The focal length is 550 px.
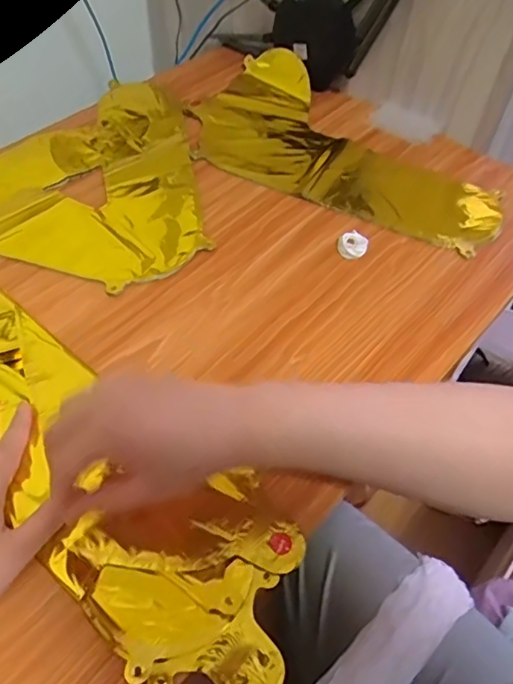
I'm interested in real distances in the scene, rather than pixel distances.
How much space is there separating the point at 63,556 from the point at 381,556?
1.330ft

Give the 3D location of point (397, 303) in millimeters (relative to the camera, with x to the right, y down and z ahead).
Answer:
(125, -34, 500)

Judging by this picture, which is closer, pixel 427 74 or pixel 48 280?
pixel 48 280

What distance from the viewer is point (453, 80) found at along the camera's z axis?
0.646 meters

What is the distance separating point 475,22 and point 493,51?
0.037 metres

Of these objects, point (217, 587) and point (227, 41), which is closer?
point (217, 587)

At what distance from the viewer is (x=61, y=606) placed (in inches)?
13.40

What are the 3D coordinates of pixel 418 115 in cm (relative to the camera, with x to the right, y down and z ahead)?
(20.2, -28.4, 69.8)

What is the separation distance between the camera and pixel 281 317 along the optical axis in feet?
1.648

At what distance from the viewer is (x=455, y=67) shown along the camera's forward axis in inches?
25.00

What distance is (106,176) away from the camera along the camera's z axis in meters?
0.621

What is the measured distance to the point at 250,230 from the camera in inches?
22.20

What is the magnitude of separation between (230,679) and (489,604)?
1.509 ft

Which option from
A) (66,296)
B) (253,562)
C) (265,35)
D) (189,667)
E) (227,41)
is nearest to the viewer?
(189,667)

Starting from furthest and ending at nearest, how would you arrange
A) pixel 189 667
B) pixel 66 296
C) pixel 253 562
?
pixel 66 296
pixel 253 562
pixel 189 667

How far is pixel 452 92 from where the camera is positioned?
0.655 metres

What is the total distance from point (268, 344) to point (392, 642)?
0.989 feet

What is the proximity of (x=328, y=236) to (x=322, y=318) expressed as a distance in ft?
0.374

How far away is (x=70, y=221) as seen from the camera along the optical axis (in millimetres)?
556

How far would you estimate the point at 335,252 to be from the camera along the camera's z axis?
0.550m

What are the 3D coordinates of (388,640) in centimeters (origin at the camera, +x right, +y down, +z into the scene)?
(12.2, 27.7, 52.2)

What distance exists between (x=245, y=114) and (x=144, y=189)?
0.188 meters

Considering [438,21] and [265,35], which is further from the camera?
[265,35]
